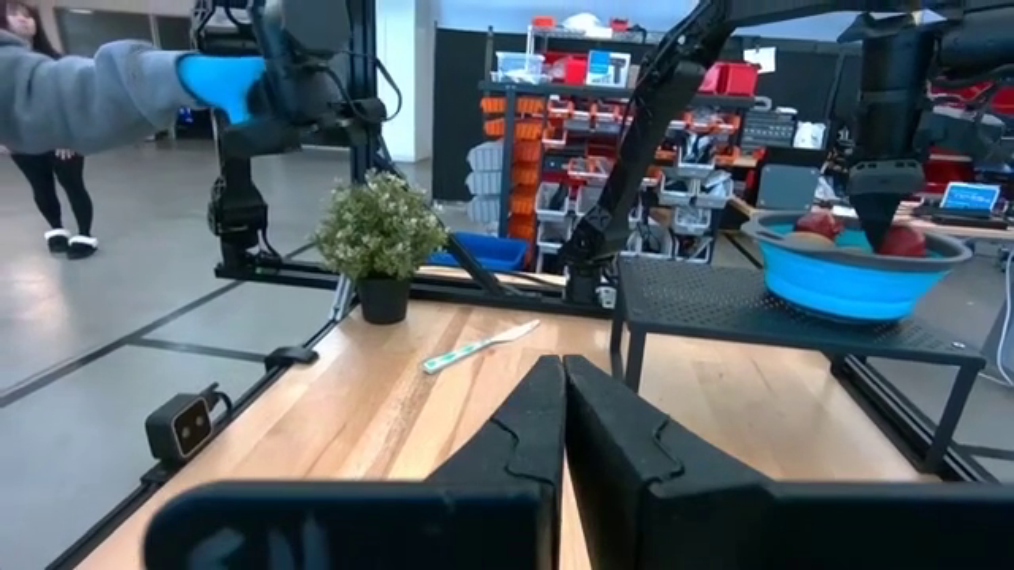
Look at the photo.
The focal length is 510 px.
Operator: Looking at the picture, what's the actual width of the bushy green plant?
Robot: Roughly 0.152 m
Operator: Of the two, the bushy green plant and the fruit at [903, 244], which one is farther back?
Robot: The bushy green plant
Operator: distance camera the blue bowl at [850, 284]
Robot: Roughly 0.486 m
